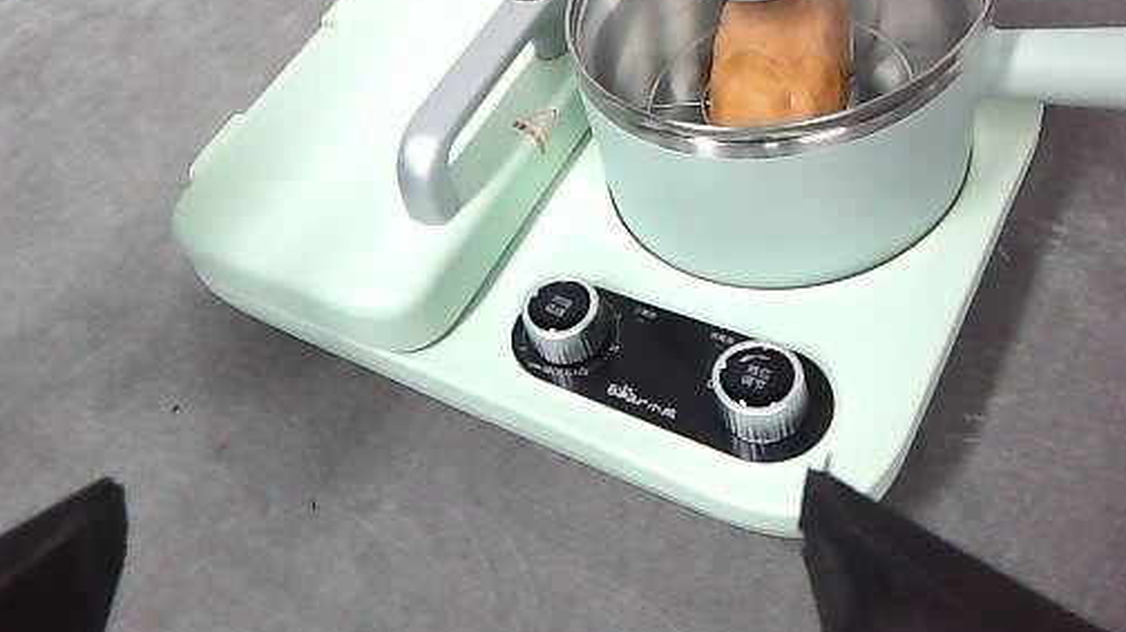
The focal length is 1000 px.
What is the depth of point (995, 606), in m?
0.088
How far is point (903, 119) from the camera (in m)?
0.347
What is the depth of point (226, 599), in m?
0.459
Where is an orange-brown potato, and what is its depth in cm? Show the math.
Location: (780, 48)
Endpoints: (713, 48), (850, 48)
Span in pixels = 850 - 713 = 137 px
Physical span ≈ 5.0 cm
Distance from the camera = focal length · physical span / span in pixels = 1000 · 5.0 / 137 = 36.5 cm
